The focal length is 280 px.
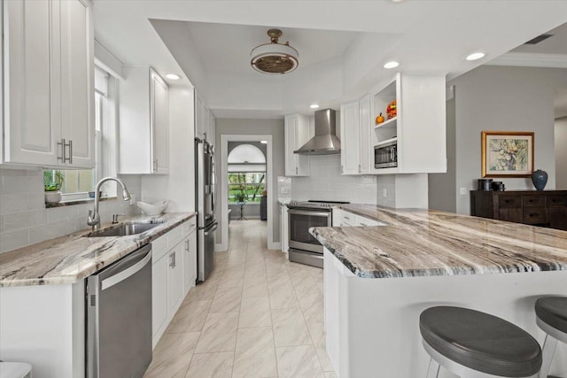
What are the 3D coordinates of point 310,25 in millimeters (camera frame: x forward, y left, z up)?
(2104, -201, 1218)

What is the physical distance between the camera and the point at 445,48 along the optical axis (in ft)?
7.79

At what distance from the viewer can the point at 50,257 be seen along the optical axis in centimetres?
142

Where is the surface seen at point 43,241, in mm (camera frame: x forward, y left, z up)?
(1792, 1517, -331)

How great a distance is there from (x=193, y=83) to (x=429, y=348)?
3.43 metres

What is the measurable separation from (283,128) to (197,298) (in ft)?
10.8

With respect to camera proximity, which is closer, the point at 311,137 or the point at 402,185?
the point at 402,185

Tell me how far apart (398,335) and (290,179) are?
399 centimetres

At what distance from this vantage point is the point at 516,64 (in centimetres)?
413

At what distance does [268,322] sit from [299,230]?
1.95 meters

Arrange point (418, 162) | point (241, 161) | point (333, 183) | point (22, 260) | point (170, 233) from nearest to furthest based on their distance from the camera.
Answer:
point (22, 260)
point (170, 233)
point (418, 162)
point (333, 183)
point (241, 161)

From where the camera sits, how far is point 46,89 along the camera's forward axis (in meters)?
1.41

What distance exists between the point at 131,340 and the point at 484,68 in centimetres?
526

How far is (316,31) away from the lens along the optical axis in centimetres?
324

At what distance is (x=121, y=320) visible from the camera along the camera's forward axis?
57.7 inches

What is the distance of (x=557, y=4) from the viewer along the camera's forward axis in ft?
5.71

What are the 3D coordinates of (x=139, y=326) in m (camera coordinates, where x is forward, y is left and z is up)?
(1.68, 0.85, -0.81)

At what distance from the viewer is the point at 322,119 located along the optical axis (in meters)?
4.62

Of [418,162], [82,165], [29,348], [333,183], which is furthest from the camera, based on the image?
[333,183]

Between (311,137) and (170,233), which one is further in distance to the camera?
(311,137)

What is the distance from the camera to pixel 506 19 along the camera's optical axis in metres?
1.92

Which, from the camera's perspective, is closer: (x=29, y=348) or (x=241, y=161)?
(x=29, y=348)

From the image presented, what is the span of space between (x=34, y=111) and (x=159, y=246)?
3.87 ft
